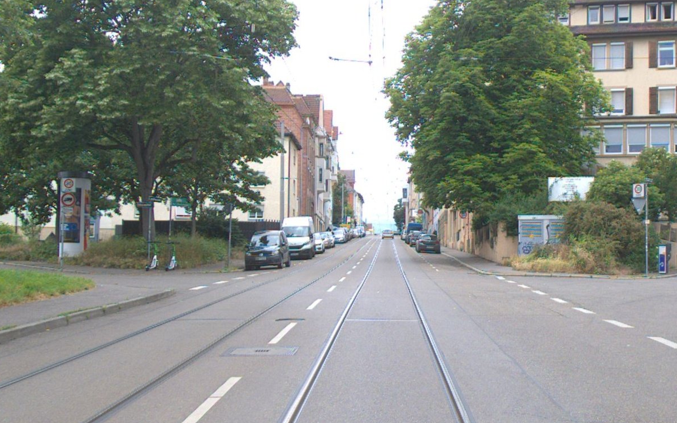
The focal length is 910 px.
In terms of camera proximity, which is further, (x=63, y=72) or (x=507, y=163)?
(x=507, y=163)

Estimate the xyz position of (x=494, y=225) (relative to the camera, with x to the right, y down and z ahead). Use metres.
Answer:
(8.81, 0.78, 51.26)

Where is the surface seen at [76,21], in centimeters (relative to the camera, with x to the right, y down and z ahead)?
(-1061, -735, 3840)

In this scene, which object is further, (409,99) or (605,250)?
(409,99)

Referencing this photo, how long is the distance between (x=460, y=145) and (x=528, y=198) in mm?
7439

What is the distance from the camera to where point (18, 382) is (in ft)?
32.2

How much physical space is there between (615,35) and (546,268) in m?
31.3

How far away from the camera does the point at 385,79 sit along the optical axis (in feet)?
191

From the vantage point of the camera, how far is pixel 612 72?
2592 inches

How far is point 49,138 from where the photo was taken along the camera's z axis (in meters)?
40.0

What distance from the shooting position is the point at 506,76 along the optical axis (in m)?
56.0

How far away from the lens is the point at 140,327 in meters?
15.4

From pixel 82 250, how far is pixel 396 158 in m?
22.3

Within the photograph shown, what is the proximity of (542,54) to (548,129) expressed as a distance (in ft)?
15.4

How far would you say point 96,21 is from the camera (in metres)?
39.6

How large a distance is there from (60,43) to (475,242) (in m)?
31.3

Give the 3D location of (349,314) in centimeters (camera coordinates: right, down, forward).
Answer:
(23, 192, 1783)

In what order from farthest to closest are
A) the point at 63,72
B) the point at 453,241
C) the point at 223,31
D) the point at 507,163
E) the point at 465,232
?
the point at 453,241 > the point at 465,232 > the point at 507,163 > the point at 223,31 > the point at 63,72

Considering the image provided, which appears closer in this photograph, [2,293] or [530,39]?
[2,293]

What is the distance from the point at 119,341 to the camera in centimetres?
1349

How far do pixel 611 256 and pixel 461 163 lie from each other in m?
13.0

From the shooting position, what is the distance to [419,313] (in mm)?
18401

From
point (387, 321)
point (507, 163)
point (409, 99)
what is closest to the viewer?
point (387, 321)
